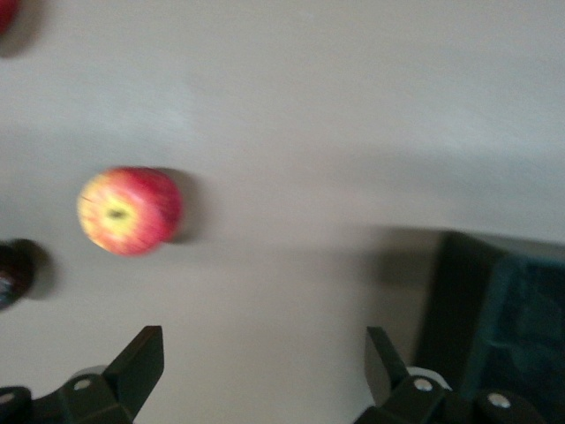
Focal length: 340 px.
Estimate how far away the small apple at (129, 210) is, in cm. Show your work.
Actual size ≈ 6.5 cm
Endpoints: (129, 168), (129, 254)
Size in the image = 254 − 168 = 86 px
Distance = focal length × actual size ÷ size in the image = 340 × 6.5 ÷ 86 = 25.7 cm
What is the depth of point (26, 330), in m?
0.34
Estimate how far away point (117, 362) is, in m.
0.12
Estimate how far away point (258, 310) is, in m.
0.33
